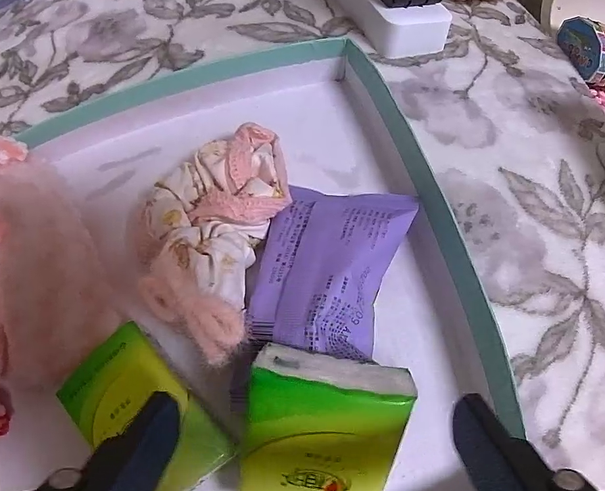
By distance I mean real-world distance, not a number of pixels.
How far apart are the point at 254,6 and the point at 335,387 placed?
0.882 feet

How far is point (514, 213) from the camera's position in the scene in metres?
0.187

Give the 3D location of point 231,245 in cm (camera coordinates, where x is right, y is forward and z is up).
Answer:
(-2.6, 14.4, 0.0)

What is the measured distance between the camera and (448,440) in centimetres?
14.4

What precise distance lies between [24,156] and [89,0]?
233 millimetres

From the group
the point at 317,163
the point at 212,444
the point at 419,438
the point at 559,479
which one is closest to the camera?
the point at 559,479

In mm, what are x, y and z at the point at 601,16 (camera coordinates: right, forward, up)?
(262, 245, 215)

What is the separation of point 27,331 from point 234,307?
8.3cm

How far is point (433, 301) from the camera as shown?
0.165m

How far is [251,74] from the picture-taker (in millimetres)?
204

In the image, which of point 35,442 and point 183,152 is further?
point 183,152

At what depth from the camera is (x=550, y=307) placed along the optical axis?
0.547 feet

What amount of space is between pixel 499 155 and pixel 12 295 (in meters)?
0.239

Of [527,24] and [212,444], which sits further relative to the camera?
[527,24]

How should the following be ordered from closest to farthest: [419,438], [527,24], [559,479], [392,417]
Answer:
[559,479], [392,417], [419,438], [527,24]

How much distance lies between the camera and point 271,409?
107 millimetres

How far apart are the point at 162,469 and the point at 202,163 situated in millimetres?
121

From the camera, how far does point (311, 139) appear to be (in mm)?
203

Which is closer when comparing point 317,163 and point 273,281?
point 273,281

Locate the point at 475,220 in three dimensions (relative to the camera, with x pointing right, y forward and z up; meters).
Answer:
(0.084, 0.186, 0.014)

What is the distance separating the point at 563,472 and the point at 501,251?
130 millimetres

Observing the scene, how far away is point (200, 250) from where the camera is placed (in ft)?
0.449

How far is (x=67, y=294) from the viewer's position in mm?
131
